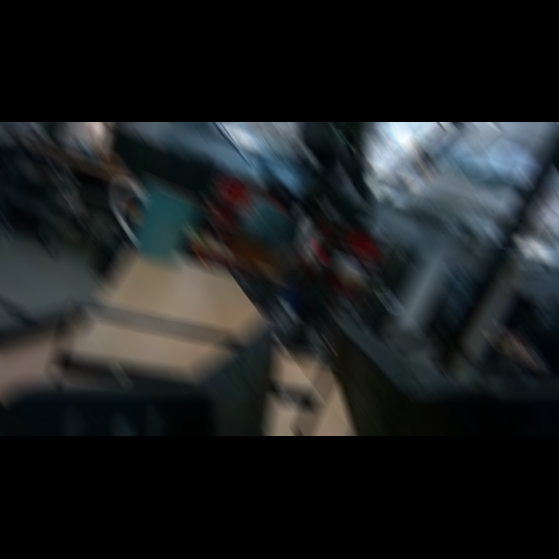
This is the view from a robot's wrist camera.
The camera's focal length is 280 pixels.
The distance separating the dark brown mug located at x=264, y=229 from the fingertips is 391 millimetres.
